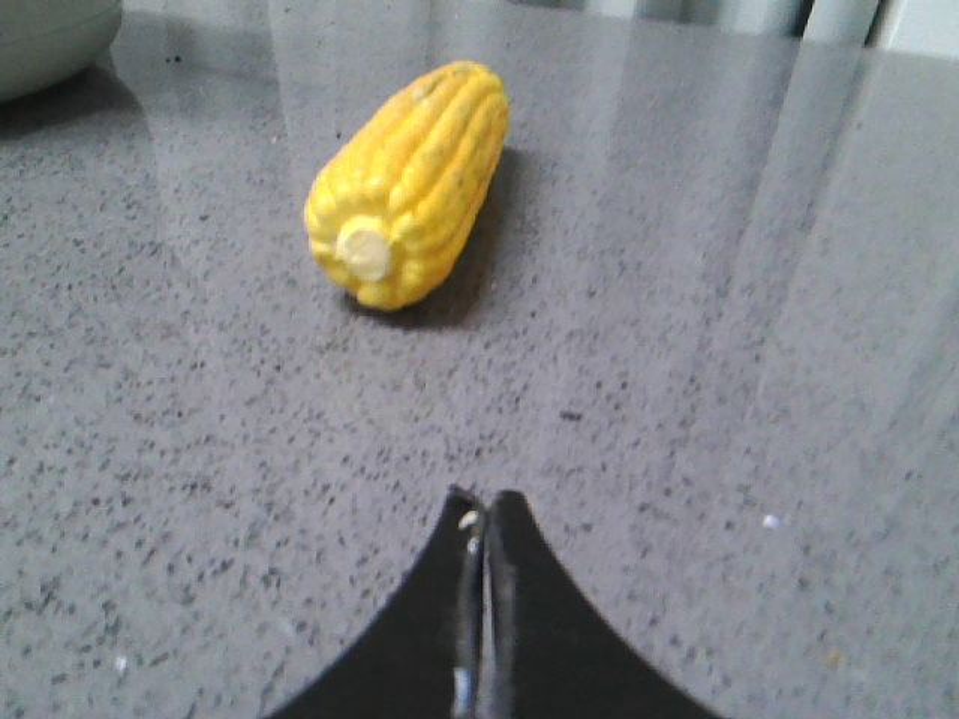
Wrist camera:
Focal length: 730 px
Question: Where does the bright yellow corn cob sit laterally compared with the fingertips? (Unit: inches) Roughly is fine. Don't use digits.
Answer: one inch left

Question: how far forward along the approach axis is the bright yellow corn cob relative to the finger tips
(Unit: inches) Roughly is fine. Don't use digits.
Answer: four inches

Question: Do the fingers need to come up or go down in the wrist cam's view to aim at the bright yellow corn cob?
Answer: up

